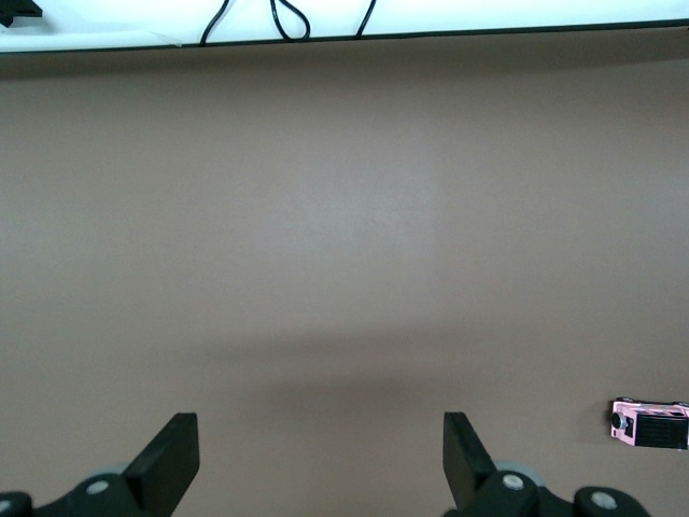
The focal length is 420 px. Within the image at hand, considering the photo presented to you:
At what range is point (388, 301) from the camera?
1.918 feet

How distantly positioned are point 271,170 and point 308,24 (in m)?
0.215

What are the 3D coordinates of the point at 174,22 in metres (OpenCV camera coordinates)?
(-0.245, -0.341, 0.586)

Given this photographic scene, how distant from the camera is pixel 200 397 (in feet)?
1.907

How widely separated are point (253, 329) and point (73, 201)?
0.311 meters

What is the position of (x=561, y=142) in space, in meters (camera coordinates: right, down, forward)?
(0.304, -0.171, 0.589)

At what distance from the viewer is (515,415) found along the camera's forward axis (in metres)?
0.584

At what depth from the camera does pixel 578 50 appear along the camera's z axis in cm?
59.0

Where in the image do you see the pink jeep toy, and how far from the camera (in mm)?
(648, 421), 535 mm

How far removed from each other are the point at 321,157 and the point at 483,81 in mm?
256

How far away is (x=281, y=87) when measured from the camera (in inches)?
23.15

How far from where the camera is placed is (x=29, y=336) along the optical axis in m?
0.581

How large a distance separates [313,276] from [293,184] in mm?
132

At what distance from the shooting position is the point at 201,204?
1.920ft

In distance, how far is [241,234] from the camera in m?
0.585
